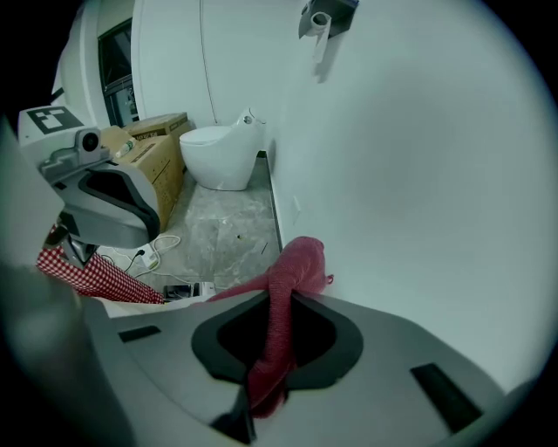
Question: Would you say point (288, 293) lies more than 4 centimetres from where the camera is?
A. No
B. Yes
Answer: B. Yes

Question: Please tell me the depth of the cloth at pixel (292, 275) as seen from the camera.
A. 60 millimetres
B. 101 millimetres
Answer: B. 101 millimetres

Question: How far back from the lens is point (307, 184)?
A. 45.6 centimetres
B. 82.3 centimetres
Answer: A. 45.6 centimetres

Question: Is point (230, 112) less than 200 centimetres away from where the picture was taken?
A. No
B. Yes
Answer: B. Yes

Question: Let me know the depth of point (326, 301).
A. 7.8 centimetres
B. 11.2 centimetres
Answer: A. 7.8 centimetres

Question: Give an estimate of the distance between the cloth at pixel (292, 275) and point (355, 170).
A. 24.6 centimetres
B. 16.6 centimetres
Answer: A. 24.6 centimetres

